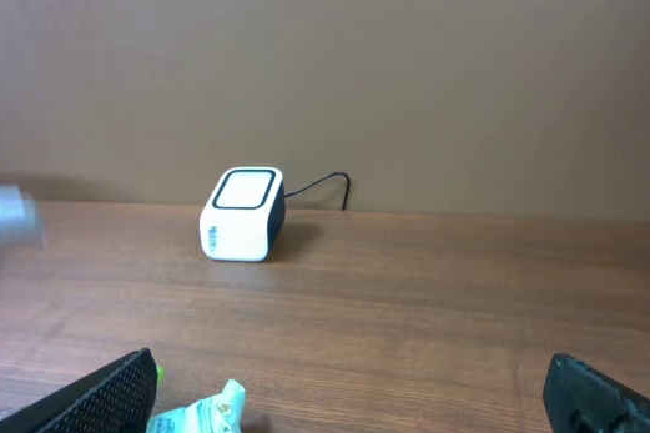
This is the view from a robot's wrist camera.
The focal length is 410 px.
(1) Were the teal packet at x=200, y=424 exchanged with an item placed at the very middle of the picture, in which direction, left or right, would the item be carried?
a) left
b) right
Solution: a)
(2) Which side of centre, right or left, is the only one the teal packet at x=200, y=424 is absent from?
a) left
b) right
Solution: b)
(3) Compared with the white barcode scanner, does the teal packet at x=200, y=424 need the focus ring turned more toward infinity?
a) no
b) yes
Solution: a)
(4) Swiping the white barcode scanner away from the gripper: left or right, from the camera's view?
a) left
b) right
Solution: a)
